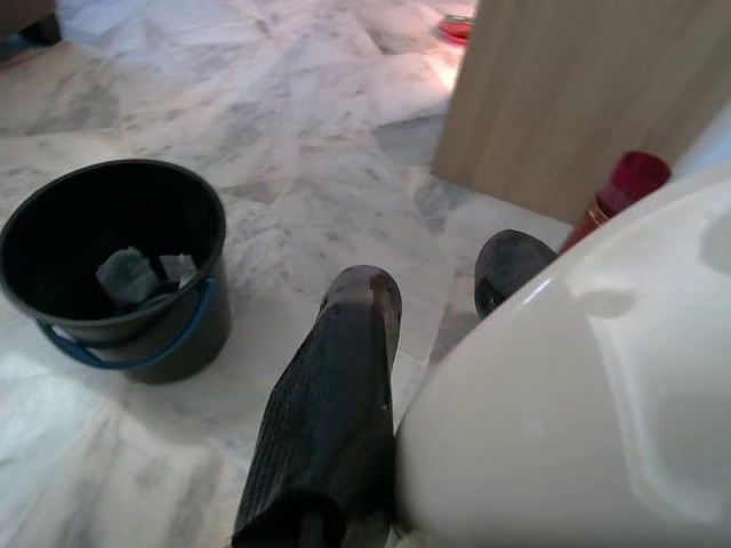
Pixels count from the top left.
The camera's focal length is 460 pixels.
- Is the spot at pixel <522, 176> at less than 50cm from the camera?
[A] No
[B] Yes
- [A] No
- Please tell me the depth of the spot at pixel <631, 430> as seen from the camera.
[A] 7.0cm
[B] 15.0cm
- [A] 7.0cm
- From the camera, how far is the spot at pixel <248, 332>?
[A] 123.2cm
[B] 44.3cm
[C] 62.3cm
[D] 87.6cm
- [D] 87.6cm
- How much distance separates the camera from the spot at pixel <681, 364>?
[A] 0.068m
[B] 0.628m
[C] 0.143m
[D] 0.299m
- [A] 0.068m
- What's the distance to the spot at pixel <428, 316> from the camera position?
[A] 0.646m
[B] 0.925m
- [B] 0.925m
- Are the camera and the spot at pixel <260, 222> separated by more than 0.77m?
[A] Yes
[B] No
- [A] Yes
